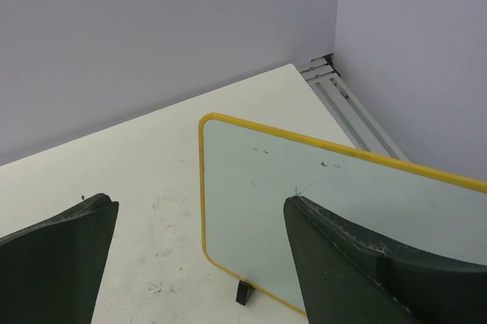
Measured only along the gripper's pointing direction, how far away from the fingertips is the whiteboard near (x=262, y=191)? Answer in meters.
~0.09 m

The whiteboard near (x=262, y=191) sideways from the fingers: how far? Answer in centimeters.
6 cm to the right

